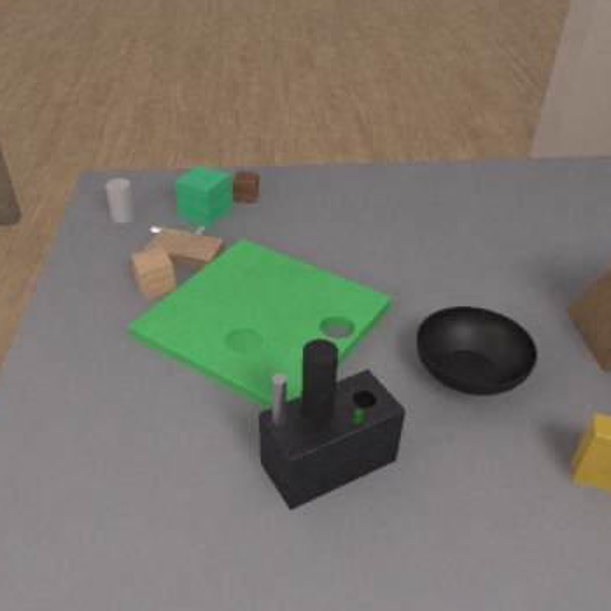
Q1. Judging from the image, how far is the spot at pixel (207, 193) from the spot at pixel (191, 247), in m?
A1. 0.081 m

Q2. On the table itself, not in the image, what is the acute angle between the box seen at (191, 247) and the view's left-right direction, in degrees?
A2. 14 deg

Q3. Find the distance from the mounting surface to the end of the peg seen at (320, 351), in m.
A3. 0.064 m

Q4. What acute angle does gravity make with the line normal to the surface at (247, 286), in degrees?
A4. 0 deg

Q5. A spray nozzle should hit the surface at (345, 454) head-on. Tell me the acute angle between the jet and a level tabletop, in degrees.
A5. 0 deg

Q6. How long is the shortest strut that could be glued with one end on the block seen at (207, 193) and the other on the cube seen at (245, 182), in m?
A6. 0.016 m

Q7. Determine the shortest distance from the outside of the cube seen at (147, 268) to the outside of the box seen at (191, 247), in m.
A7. 0.017 m

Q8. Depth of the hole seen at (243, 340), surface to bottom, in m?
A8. 0.006 m

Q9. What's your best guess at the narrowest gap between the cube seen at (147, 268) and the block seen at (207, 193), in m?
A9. 0.110 m

